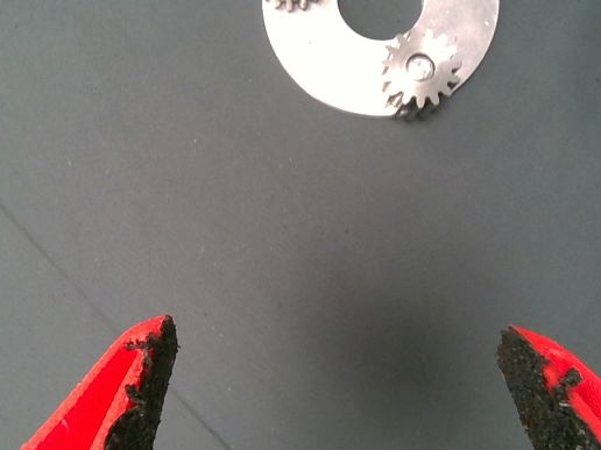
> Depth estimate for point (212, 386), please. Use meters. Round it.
0.26
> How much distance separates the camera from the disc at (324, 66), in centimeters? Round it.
26
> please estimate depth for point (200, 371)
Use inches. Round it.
10
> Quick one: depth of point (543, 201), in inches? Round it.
10
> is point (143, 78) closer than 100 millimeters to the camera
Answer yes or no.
No
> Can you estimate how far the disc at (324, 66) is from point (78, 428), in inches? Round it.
9
